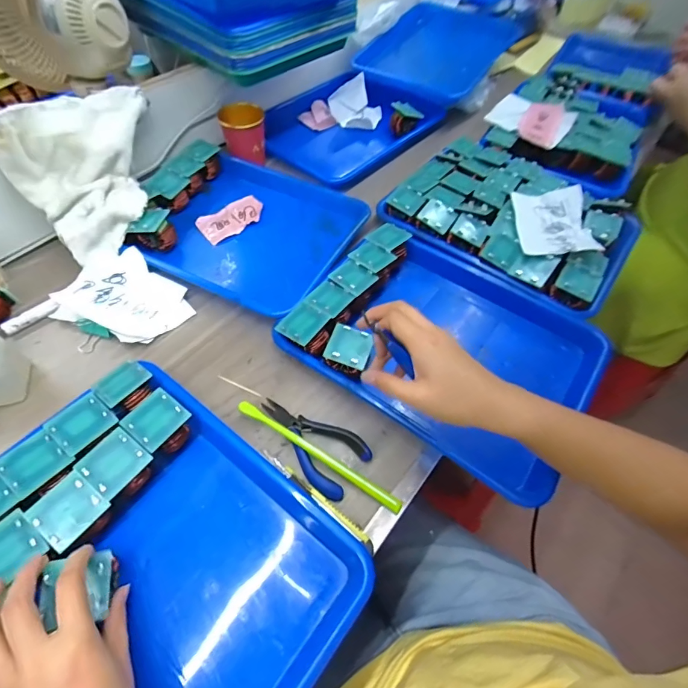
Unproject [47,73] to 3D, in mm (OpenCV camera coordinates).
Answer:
(-439, -401, 591)

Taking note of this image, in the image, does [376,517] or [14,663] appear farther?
[376,517]

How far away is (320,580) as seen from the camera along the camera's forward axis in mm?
336

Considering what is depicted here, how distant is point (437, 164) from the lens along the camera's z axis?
25.61 inches

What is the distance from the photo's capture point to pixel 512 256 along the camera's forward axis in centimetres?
52.2

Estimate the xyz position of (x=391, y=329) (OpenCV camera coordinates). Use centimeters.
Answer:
(3.8, -1.1, 32.3)

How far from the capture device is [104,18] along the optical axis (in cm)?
52.7

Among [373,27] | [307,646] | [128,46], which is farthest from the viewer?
[373,27]

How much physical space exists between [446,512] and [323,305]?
0.738m

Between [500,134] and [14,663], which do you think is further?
[500,134]

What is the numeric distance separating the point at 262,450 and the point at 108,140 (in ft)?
1.454

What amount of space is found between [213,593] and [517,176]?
0.694 m

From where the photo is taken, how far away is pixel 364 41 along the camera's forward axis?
864mm

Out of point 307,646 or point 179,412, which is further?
point 179,412

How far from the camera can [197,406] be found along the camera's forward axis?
40.4cm

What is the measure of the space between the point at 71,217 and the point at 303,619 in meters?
0.533

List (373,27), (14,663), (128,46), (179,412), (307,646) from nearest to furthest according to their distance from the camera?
(14,663) < (307,646) < (179,412) < (128,46) < (373,27)

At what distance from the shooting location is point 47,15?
52.4 centimetres

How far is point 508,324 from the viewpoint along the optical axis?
51.2 cm

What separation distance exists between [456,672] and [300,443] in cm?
23.0

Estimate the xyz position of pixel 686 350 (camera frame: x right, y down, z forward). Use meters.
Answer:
(0.736, 0.014, 0.856)

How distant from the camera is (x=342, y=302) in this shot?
0.462 m

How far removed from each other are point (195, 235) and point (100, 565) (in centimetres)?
43.5
